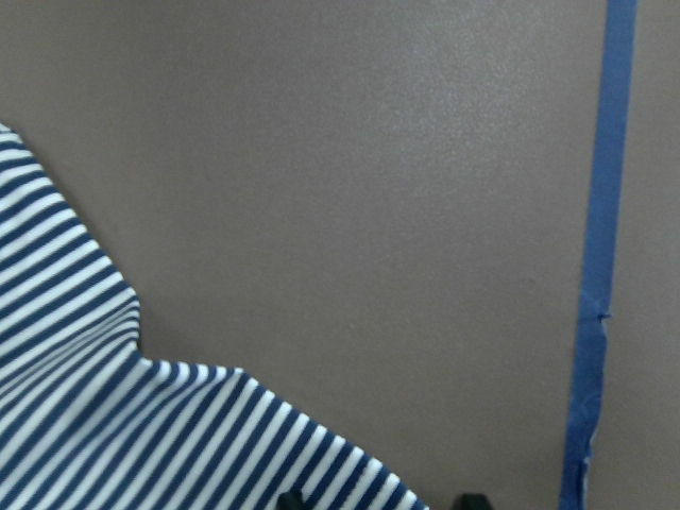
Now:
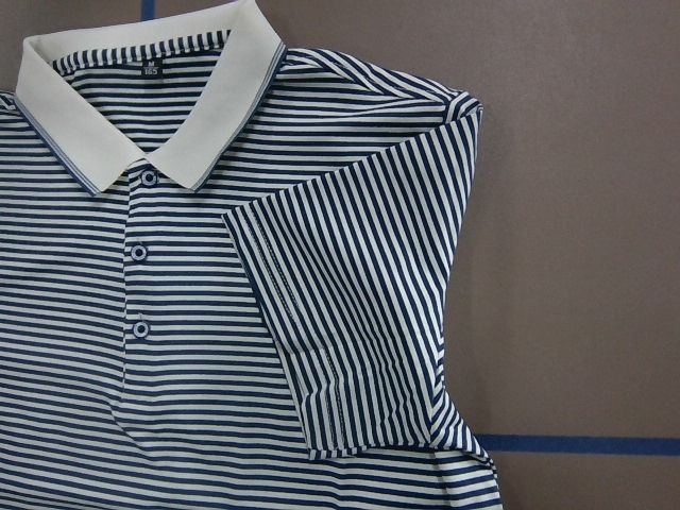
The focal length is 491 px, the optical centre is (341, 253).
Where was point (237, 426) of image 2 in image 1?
out of view
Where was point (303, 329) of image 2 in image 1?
out of view
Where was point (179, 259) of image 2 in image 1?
out of view
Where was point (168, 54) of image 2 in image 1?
out of view
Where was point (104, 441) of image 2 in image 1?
out of view
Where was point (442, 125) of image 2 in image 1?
out of view
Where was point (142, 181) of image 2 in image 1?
out of view
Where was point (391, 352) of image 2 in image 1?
out of view
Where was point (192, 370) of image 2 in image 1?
out of view
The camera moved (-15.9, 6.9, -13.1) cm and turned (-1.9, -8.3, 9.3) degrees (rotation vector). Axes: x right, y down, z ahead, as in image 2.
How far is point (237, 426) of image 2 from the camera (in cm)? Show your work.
In image 1: out of view, so can't triangulate
Depth by eye ~ 30.4 cm
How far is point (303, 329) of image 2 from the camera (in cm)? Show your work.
In image 1: out of view, so can't triangulate
Depth by eye ~ 30.1 cm
